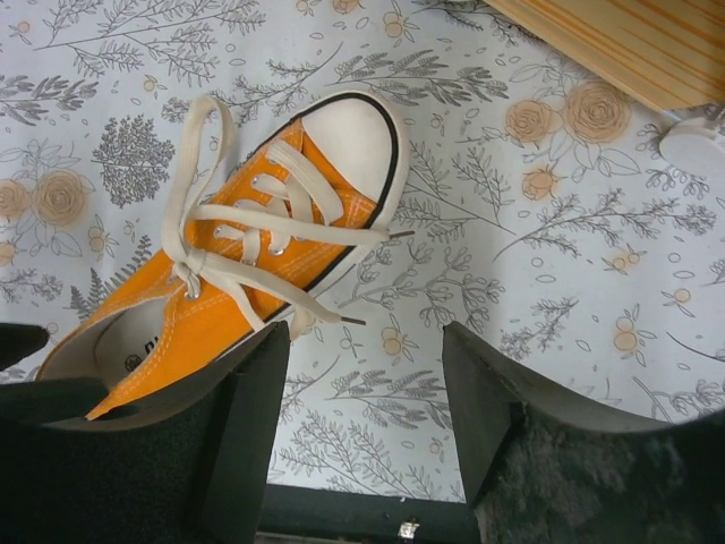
(1) To center the gripper on the orange shoe, go left or right?
Solution: Left
(2) Give the along-axis distance from the fingertip plane to the orange shoe. Report lengths in cm.
Solution: ~7.7 cm
